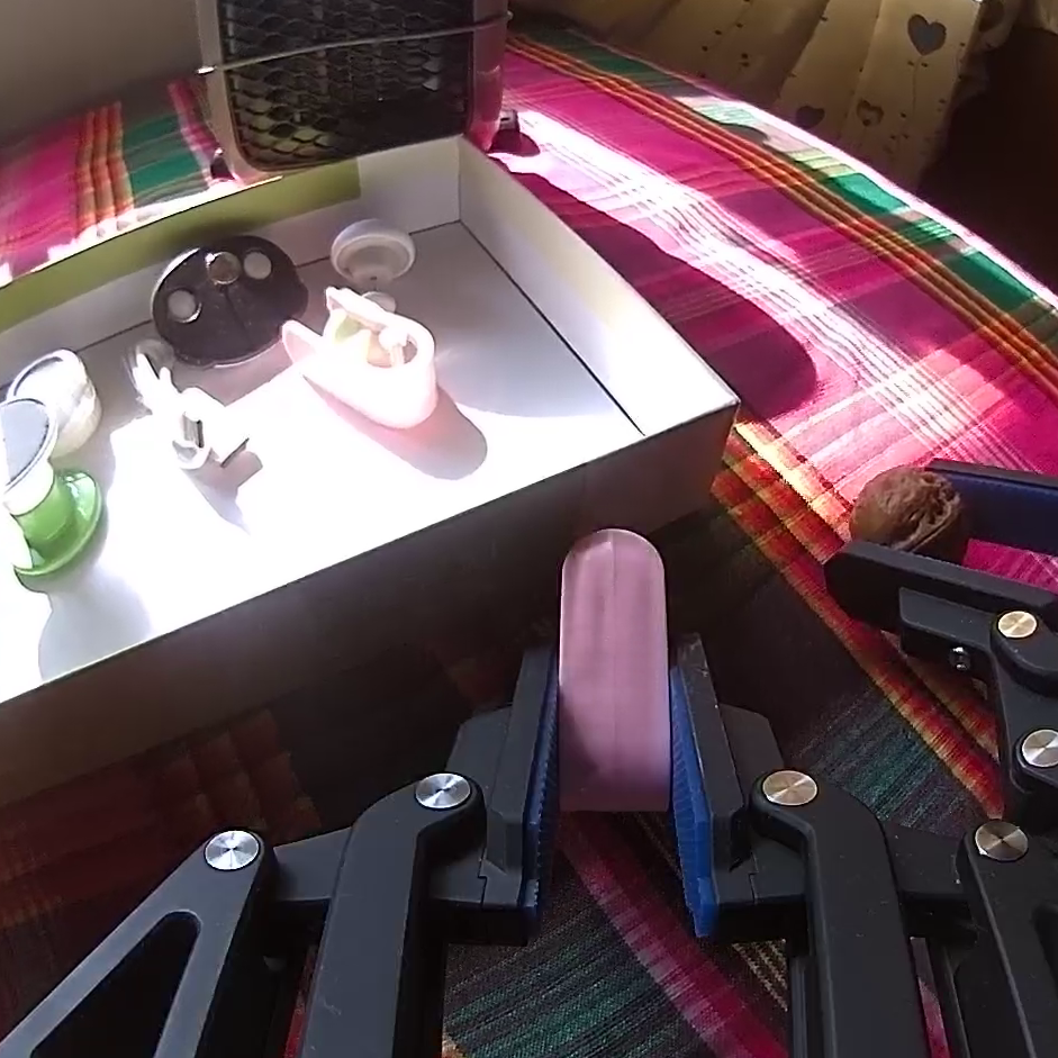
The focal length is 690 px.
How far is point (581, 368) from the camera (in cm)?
18.8
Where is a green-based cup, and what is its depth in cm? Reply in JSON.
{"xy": [38, 489], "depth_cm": 12.1}
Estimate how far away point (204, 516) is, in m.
0.14
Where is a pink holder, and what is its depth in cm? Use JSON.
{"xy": [376, 373], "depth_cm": 15.9}
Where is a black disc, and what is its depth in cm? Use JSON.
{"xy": [229, 300], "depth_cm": 17.2}
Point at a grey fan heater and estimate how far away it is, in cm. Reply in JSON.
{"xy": [351, 17], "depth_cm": 18.9}
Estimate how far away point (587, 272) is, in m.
0.17
